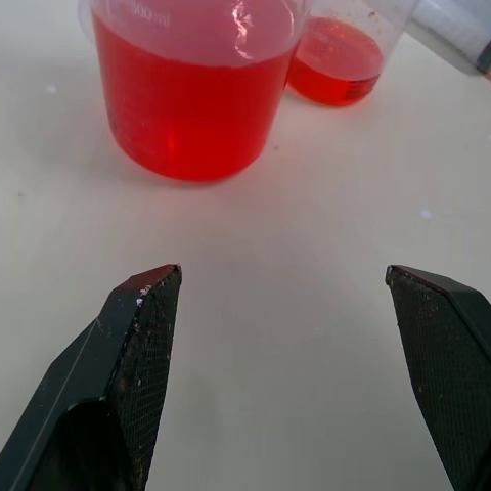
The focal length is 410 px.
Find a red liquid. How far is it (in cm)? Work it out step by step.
Position in the image: (337, 65)
Edges: (322, 103), (352, 26)
Apparent size = √((352 − 322)² + (103 − 26)²) = 83 px
Physical size ≈ 4.7 cm
Distance from the camera = focal length × physical size ÷ apparent size = 410 × 4.7 ÷ 83 = 23.2 cm
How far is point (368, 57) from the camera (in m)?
0.235
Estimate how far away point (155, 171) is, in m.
0.190
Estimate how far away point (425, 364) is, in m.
0.083
